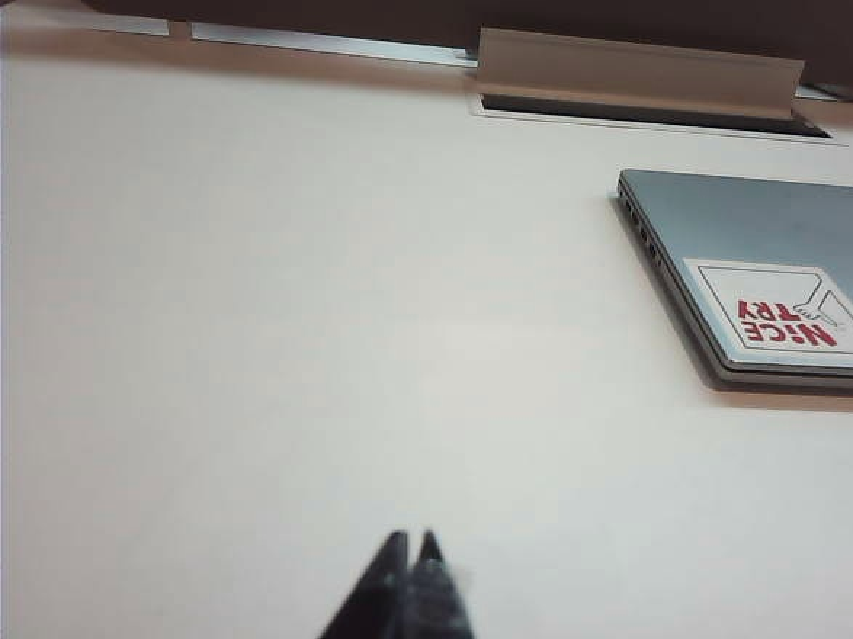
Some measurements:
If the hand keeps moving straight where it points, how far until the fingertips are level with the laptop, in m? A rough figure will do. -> 0.29
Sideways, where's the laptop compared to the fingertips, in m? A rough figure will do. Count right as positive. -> +0.20
